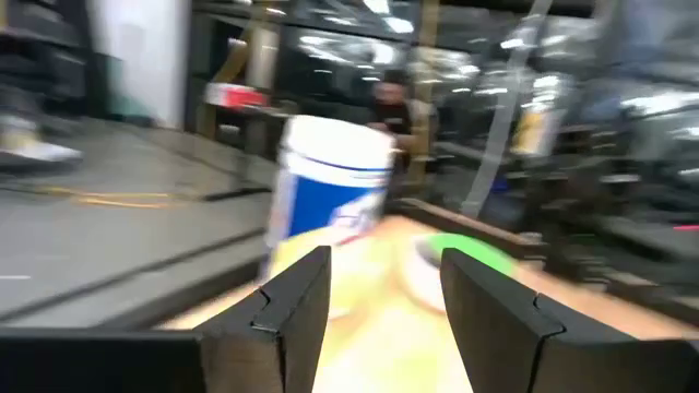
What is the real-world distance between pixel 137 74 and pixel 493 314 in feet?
14.83

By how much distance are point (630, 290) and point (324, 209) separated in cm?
65.1

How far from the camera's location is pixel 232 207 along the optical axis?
2467mm

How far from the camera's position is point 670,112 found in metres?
2.53

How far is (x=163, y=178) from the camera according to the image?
2.73 meters

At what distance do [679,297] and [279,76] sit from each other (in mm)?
3685

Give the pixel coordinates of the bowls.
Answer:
(476, 245)

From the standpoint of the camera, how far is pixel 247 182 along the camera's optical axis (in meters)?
3.05

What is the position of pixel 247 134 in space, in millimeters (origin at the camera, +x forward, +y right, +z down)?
(3656, -1088, -674)

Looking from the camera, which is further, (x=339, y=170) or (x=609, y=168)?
(x=609, y=168)

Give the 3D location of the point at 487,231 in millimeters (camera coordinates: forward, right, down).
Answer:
(793, 304, 72)

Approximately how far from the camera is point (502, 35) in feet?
9.55

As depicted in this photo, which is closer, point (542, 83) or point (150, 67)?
point (542, 83)

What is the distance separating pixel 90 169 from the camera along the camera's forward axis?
99.29 inches

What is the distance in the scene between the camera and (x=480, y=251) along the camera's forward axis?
0.54 metres

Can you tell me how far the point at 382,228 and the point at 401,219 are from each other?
3.89 inches

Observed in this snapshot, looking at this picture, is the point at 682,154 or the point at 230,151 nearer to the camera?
the point at 682,154

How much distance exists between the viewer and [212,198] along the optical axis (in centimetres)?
255.6
